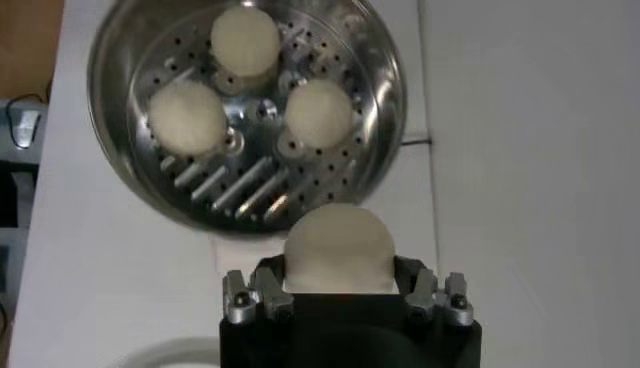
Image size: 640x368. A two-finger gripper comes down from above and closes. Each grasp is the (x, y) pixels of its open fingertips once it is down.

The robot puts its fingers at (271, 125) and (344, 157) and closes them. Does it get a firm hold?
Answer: No

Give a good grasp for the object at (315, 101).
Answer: [[281, 100], [354, 132]]

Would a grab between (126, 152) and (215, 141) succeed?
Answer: No

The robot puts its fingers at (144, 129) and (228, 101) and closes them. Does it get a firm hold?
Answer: Yes

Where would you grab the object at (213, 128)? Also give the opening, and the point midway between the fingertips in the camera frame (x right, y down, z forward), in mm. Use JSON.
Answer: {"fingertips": [[150, 142], [228, 101]], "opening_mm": 90, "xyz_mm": [-140, -67, 343]}

